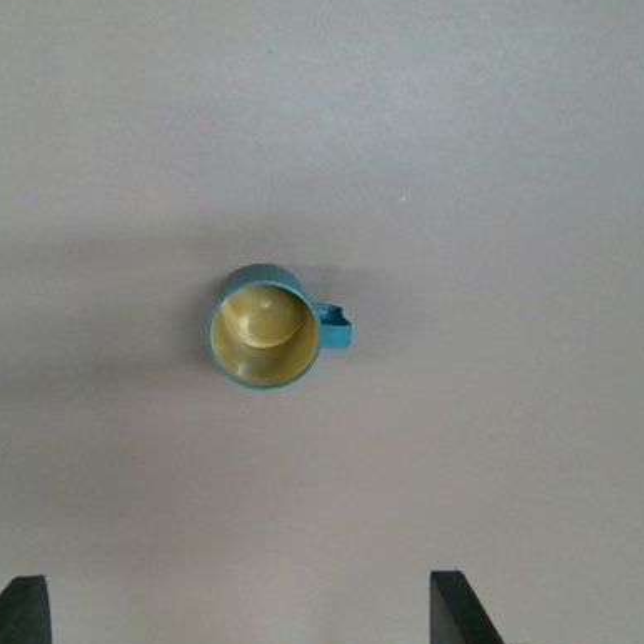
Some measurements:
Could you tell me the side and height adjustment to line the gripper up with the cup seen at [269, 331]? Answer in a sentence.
Lining up the fingers on the cup seen at [269, 331] means moving them 3 millimetres to the right and 30 millimetres up.
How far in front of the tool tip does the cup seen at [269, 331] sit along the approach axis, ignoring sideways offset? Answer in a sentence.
To be level with the cup seen at [269, 331], the gripper must still advance 397 millimetres.
